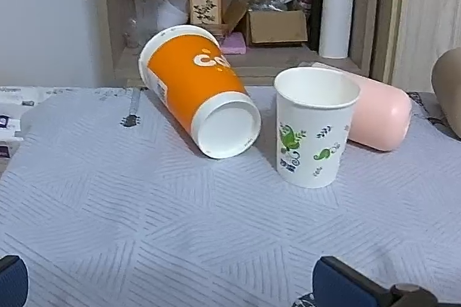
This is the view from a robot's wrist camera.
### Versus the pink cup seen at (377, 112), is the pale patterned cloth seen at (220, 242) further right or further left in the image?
left

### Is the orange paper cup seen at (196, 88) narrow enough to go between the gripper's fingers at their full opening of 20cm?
yes

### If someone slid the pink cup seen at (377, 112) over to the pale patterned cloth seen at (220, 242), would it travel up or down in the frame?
down

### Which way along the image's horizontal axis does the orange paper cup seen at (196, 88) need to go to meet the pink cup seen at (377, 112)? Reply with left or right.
right

